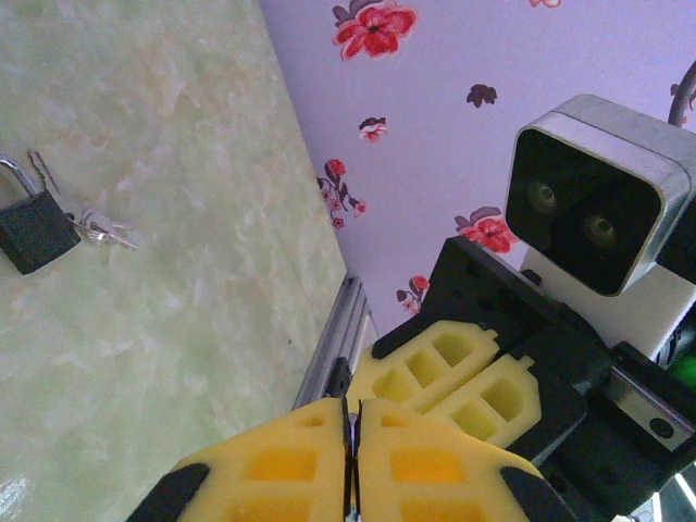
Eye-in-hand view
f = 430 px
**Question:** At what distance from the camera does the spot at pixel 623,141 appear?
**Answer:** The depth is 100 millimeters.

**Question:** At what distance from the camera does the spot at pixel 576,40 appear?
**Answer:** The depth is 575 millimeters.

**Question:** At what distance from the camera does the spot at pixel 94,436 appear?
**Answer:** The depth is 207 millimeters.

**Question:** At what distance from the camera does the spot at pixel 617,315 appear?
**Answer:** The depth is 136 millimeters.

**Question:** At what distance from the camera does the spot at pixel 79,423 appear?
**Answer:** The depth is 201 millimeters.

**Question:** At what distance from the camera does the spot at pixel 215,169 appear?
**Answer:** The depth is 371 millimeters.

